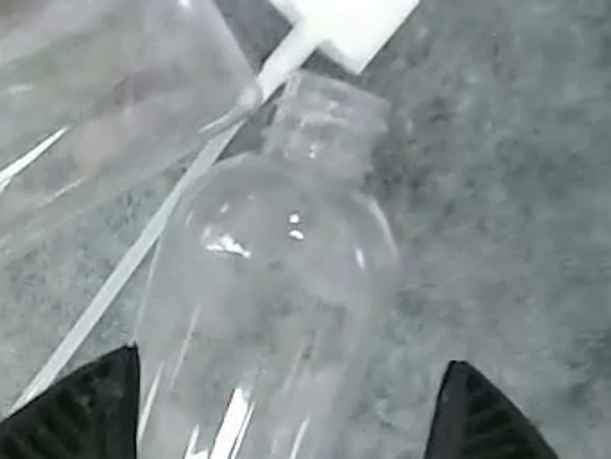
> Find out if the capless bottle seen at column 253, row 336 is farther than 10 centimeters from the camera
yep
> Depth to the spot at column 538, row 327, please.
The depth of the spot at column 538, row 327 is 17.4 centimeters.
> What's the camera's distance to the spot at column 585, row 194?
The spot at column 585, row 194 appears at a camera distance of 16.9 centimeters.
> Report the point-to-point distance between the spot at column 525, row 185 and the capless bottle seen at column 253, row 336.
distance from the spot at column 525, row 185 to the capless bottle seen at column 253, row 336 is roughly 6.3 centimeters
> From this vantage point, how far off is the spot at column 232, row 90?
From the lens, the spot at column 232, row 90 is about 15.9 centimeters away.
